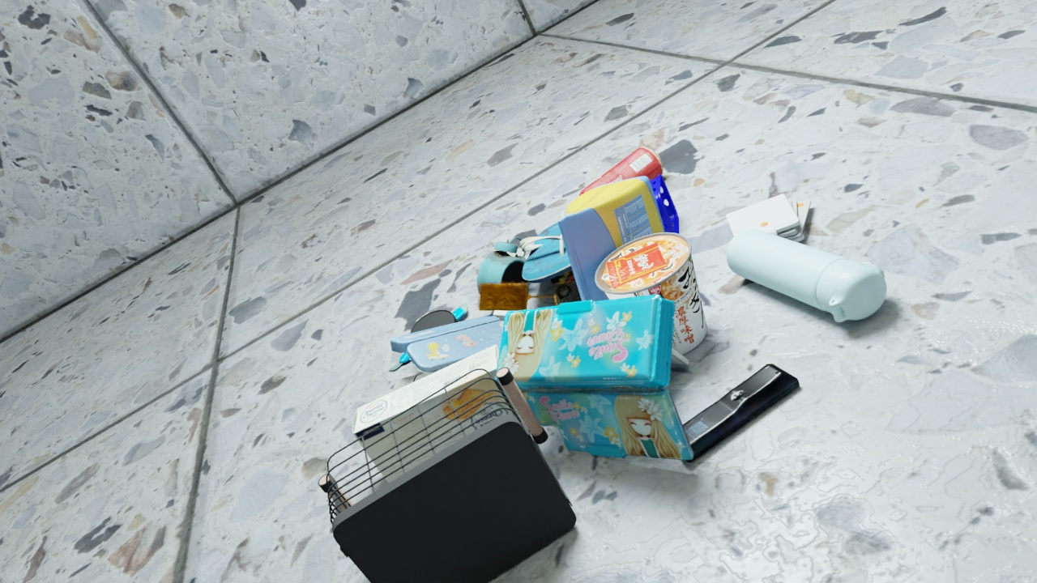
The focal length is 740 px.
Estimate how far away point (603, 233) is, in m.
0.962
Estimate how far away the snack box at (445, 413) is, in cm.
95.3
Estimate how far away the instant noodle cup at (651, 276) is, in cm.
93.4
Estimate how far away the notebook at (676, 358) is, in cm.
92.9
